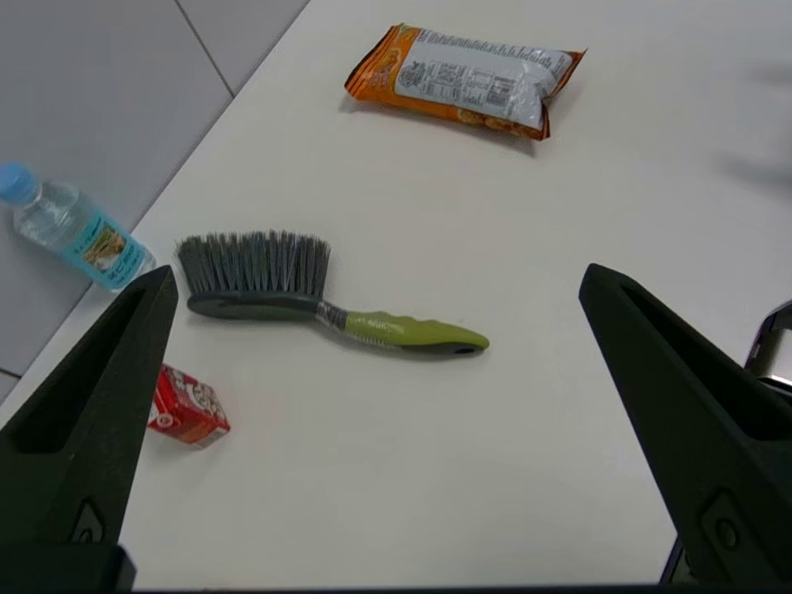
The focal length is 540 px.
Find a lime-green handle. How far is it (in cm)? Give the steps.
Pixel: (376, 326)
Endpoints: (345, 322), (488, 346)
Span in the image = √((488 - 345)² + (346 - 322)²) = 145 px
Actual span ≈ 11.8 cm
Depth = focal length × actual span / span in the image = 540 × 11.8 / 145 = 43.9 cm
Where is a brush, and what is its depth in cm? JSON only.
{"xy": [254, 271], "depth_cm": 48.4}
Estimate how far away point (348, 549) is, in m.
0.408
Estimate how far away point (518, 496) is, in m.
0.386
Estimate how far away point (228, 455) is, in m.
0.471
